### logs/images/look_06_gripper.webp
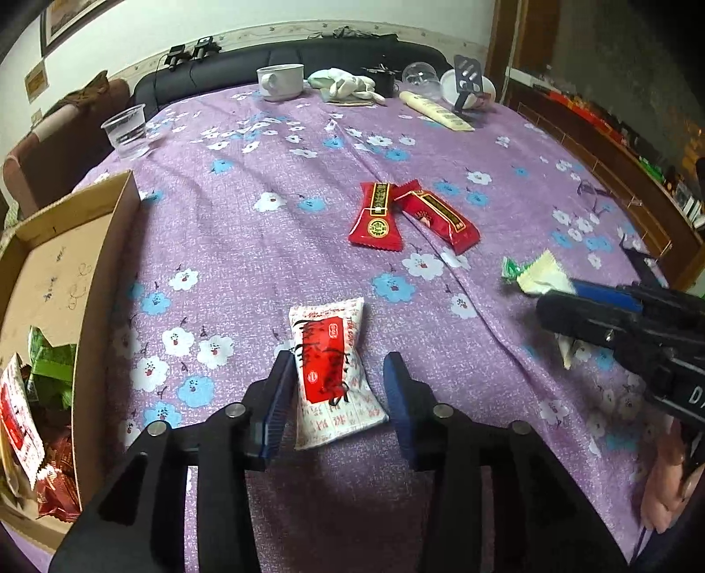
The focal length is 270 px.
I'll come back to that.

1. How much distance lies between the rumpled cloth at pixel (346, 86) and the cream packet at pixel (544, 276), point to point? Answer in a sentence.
The distance from the rumpled cloth at pixel (346, 86) to the cream packet at pixel (544, 276) is 41.9 cm.
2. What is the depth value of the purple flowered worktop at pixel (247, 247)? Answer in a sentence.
From where the picture was taken, the purple flowered worktop at pixel (247, 247) is about 17.3 cm away.
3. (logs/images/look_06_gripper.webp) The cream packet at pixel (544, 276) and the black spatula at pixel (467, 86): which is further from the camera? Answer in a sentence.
Of the cream packet at pixel (544, 276) and the black spatula at pixel (467, 86), the camera is farther from the black spatula.
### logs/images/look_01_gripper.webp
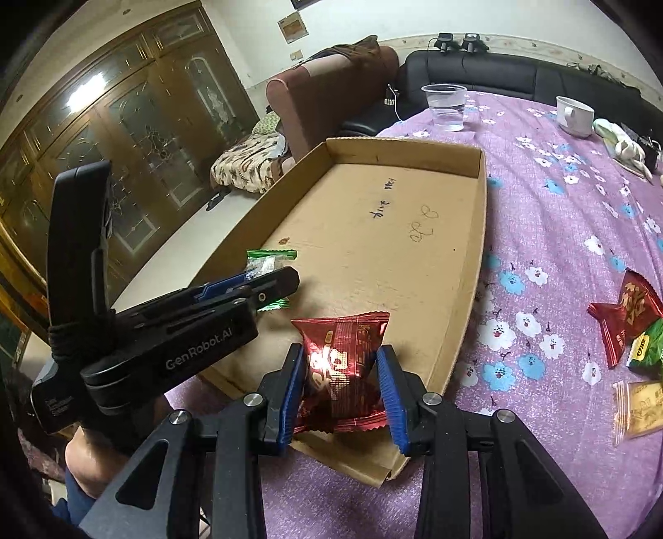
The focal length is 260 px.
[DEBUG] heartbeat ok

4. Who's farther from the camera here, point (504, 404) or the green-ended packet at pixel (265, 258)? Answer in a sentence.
Depth comparison of point (504, 404) and the green-ended packet at pixel (265, 258): the farther is the green-ended packet at pixel (265, 258).
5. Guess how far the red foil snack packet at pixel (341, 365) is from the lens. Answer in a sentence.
From the viewpoint of this photo, the red foil snack packet at pixel (341, 365) is 10.9 cm away.
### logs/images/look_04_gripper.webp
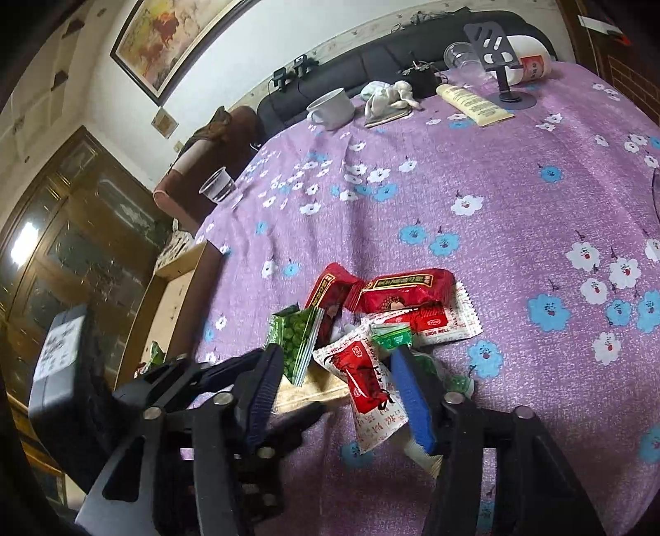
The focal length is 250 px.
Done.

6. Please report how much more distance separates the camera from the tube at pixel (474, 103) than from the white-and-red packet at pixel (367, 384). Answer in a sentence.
The extra depth of the tube at pixel (474, 103) over the white-and-red packet at pixel (367, 384) is 11.1 cm.
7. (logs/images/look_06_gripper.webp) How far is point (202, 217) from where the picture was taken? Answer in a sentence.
The distance from the camera to point (202, 217) is 19.0 cm.
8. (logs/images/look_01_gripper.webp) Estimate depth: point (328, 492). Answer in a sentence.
The depth at point (328, 492) is 11.0 cm.
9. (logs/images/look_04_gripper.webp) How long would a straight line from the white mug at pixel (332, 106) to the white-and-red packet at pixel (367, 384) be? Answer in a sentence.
From the white mug at pixel (332, 106) to the white-and-red packet at pixel (367, 384) it is 46.9 cm.
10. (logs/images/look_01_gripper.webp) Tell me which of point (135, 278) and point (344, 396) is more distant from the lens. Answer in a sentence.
When point (135, 278) and point (344, 396) are compared by camera distance, the farther is point (135, 278).
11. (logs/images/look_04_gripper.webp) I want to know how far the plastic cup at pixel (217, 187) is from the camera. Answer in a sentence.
Along the camera's viewing axis, the plastic cup at pixel (217, 187) is 45.1 cm out.
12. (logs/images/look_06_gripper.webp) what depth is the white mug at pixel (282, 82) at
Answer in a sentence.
The depth at the white mug at pixel (282, 82) is 35.9 cm.
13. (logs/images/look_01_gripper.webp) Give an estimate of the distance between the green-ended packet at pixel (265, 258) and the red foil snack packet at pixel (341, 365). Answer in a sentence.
distance from the green-ended packet at pixel (265, 258) to the red foil snack packet at pixel (341, 365) is roughly 11.0 cm
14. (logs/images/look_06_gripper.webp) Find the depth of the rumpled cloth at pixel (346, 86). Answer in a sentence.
The depth at the rumpled cloth at pixel (346, 86) is 35.4 cm.
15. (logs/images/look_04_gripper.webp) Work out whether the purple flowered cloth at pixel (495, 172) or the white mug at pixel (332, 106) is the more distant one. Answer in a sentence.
Of the purple flowered cloth at pixel (495, 172) and the white mug at pixel (332, 106), the one sitting further away is the white mug.
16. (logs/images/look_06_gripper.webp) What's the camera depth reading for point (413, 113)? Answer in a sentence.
The distance from the camera to point (413, 113) is 35.7 cm.
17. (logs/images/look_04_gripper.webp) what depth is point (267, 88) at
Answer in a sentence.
Point (267, 88) is at a depth of 138.4 cm.
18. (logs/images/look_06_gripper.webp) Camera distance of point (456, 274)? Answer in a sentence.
Relative to the camera, point (456, 274) sits at a depth of 16.1 cm.
